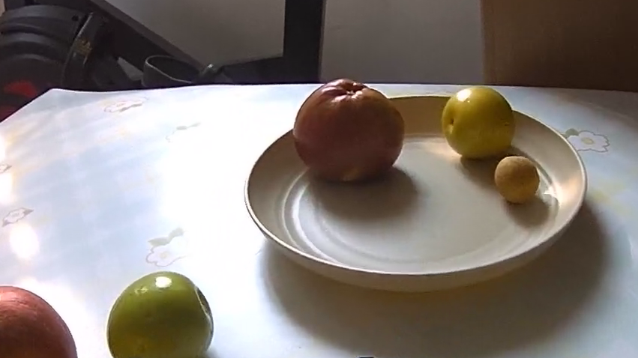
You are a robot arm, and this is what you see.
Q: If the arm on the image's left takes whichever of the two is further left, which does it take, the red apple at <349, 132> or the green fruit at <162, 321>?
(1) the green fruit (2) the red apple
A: 1
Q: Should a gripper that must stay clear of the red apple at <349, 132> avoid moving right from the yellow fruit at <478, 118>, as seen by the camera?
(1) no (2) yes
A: 1
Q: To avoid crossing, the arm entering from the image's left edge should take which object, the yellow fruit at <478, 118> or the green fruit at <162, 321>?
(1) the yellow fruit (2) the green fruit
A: 2
